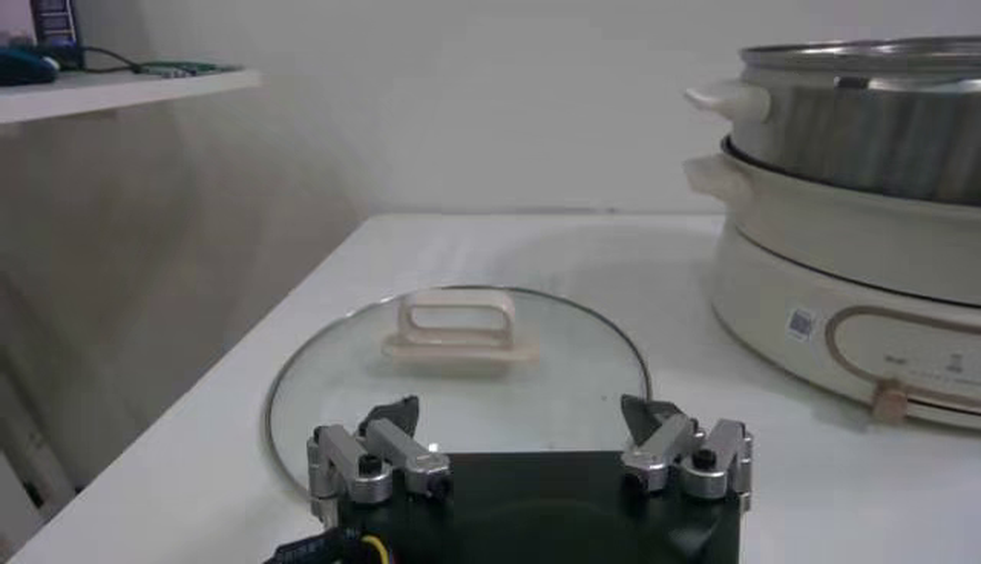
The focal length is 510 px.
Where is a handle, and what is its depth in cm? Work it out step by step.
Pixel: (733, 98)
Opposite edges: (690, 101), (770, 101)
Size in pixels = 770 - 690 = 80 px
Real size: about 5.3 cm
Distance from the camera = focal length * real size / size in pixels = 510 * 5.3 / 80 = 33.8 cm
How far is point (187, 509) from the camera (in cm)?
28.7
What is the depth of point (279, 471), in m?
0.311
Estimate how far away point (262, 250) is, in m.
0.822
